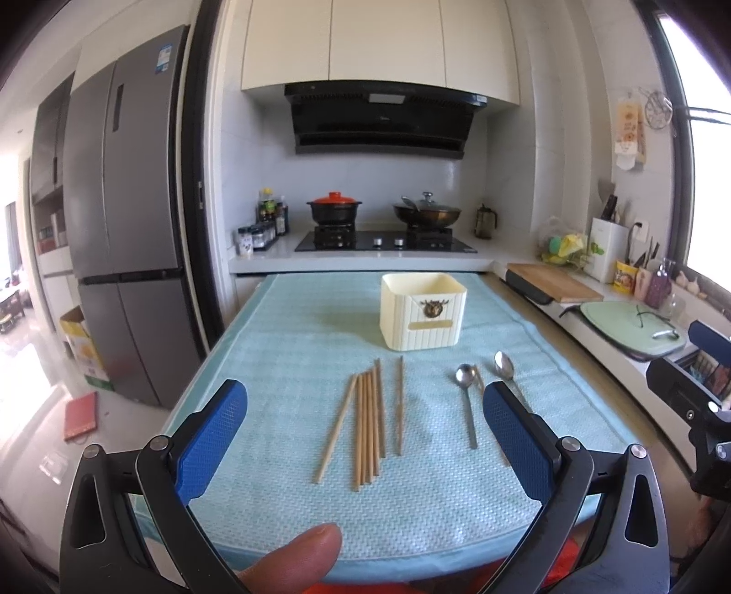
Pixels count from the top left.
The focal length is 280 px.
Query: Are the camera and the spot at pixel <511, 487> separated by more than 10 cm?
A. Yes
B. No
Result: A
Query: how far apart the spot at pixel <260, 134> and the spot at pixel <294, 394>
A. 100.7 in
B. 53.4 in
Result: B
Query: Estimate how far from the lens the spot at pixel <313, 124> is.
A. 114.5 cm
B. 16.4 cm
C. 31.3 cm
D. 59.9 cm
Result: A
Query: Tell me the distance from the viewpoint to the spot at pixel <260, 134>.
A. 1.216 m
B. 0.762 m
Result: A
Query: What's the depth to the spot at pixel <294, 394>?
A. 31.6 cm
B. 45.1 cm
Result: B
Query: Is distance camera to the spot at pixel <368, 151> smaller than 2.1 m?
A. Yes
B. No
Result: A
